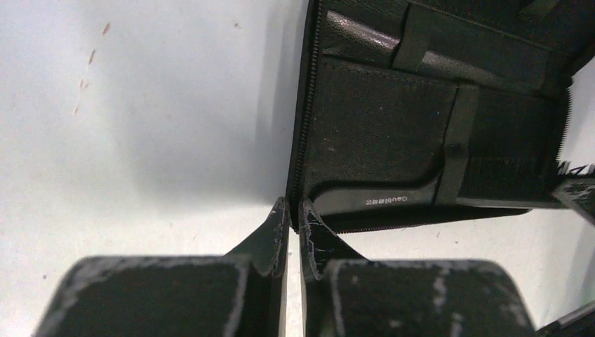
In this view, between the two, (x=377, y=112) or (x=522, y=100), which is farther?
(x=522, y=100)

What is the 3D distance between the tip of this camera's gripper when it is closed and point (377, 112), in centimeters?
6.6

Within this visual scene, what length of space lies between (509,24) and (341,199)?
14.8 cm

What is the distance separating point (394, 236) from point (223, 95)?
0.459 ft

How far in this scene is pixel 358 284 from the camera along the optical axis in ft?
0.104

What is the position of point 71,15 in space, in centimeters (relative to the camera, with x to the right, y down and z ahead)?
(-7.7, -5.2, 10.1)

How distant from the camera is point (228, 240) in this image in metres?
0.147

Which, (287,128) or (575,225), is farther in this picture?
(575,225)

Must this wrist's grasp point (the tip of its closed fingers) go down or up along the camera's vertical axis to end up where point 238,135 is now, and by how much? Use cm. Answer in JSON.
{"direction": "up", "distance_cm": 3.4}

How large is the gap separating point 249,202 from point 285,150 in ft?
0.101

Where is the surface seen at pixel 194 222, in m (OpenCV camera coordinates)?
(-0.048, 0.025, 0.138)

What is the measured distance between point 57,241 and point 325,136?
12.1 centimetres

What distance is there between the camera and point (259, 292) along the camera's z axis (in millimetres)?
44

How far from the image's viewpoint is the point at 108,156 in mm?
116

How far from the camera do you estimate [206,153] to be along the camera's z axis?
0.433ft

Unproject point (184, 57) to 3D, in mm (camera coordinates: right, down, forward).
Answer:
(-46, -44, 119)

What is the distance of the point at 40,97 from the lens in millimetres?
103

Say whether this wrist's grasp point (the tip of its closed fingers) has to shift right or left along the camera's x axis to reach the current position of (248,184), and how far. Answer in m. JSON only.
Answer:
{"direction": "left", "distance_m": 0.023}

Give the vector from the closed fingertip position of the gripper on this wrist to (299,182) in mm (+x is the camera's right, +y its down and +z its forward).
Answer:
(1, -12, 1)

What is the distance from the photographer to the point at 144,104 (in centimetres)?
11.7

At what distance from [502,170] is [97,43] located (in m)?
0.240

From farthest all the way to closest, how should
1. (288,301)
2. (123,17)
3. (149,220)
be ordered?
(149,220) > (123,17) > (288,301)

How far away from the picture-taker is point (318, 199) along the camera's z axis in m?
0.157

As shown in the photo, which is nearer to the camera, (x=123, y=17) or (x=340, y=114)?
(x=123, y=17)

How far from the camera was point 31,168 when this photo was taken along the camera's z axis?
10.7cm

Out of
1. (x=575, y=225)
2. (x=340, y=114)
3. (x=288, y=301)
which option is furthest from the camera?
(x=575, y=225)

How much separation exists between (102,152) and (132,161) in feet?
0.036
